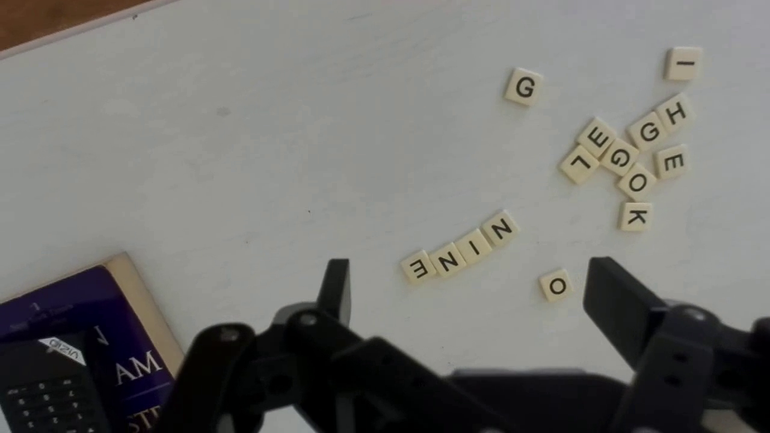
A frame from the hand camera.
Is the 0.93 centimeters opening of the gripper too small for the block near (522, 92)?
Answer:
Yep
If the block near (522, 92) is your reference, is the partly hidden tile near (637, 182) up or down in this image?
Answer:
down
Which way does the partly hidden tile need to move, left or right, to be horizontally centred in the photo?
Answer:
left
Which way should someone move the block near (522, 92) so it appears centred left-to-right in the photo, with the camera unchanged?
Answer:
left
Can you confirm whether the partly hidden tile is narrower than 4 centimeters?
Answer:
Yep
